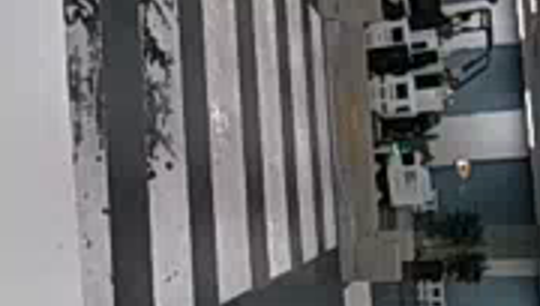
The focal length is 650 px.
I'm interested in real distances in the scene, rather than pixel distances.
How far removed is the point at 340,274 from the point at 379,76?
140.62 inches

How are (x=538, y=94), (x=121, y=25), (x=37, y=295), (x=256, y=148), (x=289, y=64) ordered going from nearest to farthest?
(x=37, y=295) → (x=121, y=25) → (x=256, y=148) → (x=289, y=64) → (x=538, y=94)

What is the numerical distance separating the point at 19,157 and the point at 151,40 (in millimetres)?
2172

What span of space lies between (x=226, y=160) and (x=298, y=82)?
198.9cm

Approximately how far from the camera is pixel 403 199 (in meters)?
9.185

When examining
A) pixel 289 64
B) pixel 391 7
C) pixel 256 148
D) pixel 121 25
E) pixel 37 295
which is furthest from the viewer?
pixel 391 7

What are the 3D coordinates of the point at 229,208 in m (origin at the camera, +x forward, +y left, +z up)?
(3.477, 0.224, -0.295)

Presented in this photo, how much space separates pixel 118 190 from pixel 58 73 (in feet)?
5.591

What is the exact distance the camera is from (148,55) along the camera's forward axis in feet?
8.648

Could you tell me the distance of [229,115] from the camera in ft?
11.806

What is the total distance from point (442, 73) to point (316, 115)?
455.4cm

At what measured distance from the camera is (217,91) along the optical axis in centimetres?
340.7

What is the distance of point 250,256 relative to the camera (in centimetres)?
377.2

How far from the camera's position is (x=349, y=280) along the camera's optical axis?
6.652 meters

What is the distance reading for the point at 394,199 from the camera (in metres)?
9.123

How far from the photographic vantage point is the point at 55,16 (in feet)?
2.114

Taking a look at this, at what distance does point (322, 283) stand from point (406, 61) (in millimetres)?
4482

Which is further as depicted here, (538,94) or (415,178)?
(538,94)

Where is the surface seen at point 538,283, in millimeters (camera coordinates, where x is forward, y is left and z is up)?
(13964, -5234, -2605)

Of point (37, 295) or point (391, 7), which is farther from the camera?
point (391, 7)

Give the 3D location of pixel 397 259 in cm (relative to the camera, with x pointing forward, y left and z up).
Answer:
(669.8, -121.7, -105.1)

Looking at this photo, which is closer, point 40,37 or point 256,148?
point 40,37

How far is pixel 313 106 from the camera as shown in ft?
19.263
